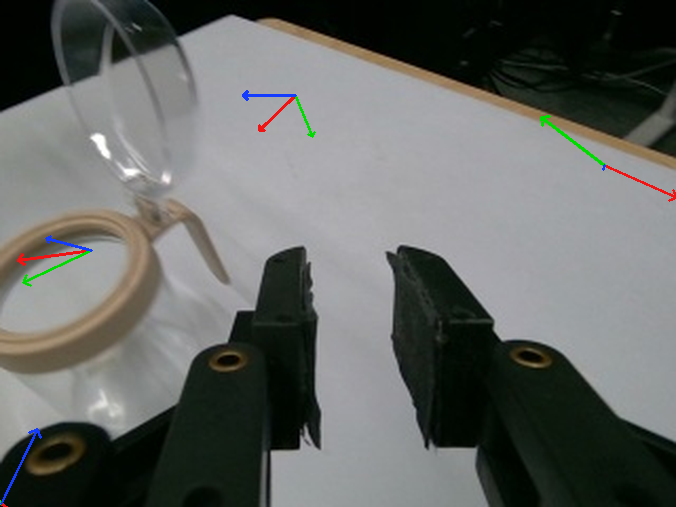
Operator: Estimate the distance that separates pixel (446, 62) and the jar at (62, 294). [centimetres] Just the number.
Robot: 133.9
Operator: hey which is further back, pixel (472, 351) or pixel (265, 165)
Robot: pixel (265, 165)
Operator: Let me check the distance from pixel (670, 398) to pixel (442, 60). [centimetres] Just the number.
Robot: 132.2
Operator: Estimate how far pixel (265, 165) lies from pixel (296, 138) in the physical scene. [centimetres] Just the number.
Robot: 4.5
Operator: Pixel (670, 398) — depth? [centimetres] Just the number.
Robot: 23.8
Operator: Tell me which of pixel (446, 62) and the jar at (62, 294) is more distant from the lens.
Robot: pixel (446, 62)
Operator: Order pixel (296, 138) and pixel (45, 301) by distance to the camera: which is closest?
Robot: pixel (45, 301)
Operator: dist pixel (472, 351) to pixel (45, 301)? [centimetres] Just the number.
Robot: 31.0
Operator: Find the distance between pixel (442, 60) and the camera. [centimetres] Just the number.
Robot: 138.2
